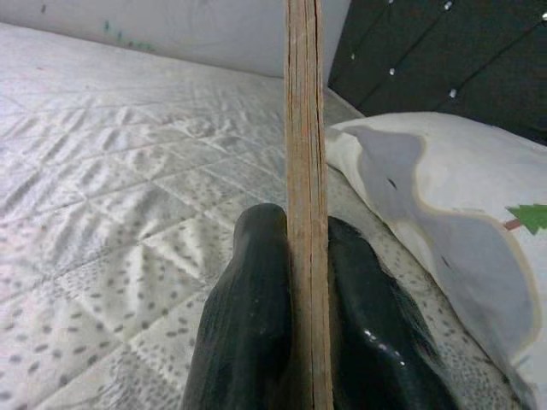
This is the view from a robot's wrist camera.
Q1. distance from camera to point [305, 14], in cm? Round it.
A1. 9

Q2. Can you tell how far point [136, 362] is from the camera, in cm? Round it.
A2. 28

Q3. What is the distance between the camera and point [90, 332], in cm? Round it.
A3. 29

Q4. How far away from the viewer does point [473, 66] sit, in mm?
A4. 785

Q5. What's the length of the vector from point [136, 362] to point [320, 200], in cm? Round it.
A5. 27

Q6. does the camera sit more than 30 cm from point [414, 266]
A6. Yes.

